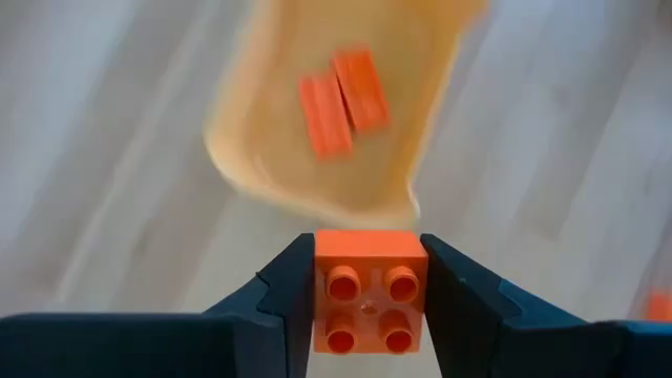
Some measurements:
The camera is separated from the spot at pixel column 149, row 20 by 0.281 m.
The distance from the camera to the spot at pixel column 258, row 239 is 0.289 m.
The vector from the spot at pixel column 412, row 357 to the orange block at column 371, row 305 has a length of 0.245 m.
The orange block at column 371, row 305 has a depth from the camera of 0.094 m.
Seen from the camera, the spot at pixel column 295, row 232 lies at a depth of 0.293 m.
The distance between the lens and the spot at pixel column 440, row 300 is 0.083 m.
